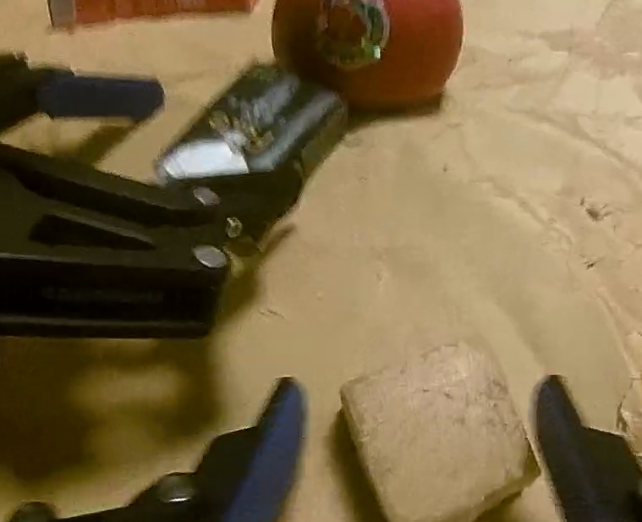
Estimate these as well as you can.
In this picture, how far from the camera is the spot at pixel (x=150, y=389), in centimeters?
Estimated at 14.5 centimeters.
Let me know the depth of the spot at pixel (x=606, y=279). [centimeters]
Its depth is about 15.7 centimeters.
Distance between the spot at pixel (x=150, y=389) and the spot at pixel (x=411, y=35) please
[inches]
Straight line: 5.8 inches.
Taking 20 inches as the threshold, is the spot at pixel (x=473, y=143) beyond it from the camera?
No.
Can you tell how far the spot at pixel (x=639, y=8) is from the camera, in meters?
I'd estimate 0.277 meters.
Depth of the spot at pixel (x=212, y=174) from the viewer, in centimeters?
Roughly 15.2 centimeters from the viewpoint.
